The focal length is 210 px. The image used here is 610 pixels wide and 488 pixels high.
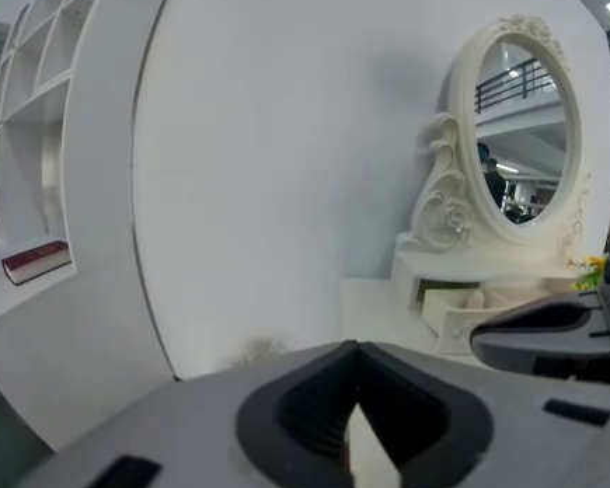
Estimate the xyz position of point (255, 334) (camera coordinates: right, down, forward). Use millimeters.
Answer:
(-170, 297, 690)

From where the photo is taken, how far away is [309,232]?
56.0cm

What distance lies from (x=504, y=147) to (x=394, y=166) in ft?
14.347

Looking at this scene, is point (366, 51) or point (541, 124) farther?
point (541, 124)

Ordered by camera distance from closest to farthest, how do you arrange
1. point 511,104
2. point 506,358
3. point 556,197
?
1. point 506,358
2. point 556,197
3. point 511,104

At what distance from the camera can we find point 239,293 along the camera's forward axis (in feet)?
2.150

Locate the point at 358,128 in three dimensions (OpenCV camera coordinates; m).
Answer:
(0.120, -0.286, 0.466)

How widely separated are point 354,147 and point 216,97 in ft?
1.319

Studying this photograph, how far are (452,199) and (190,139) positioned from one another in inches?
27.91

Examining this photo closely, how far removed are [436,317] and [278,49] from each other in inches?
28.20

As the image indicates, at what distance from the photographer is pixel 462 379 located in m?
0.051

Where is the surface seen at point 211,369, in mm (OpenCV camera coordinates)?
(-399, 500, 796)

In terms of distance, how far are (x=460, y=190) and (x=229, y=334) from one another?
0.821 metres

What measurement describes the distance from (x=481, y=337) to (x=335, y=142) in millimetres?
497

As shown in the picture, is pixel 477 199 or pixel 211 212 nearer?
pixel 477 199

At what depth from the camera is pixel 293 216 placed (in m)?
0.557

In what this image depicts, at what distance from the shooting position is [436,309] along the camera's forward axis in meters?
0.292

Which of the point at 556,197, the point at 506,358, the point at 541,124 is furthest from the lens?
the point at 541,124

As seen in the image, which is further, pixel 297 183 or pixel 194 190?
pixel 194 190

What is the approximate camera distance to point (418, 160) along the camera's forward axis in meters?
0.454

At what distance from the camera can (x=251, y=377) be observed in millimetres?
70

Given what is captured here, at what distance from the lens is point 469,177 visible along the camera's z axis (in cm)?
36.5

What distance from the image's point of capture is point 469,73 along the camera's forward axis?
0.299 meters
